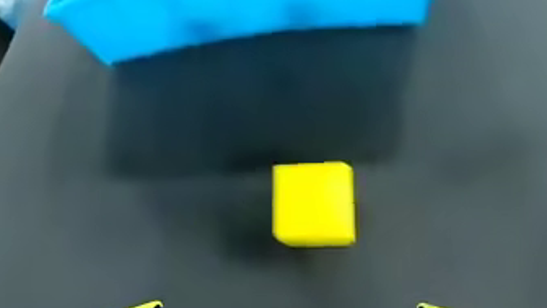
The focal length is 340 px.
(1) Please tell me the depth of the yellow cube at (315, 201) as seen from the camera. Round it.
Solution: Close to 14 centimeters.
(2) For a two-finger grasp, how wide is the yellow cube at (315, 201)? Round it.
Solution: Somewhere near 3 centimeters.
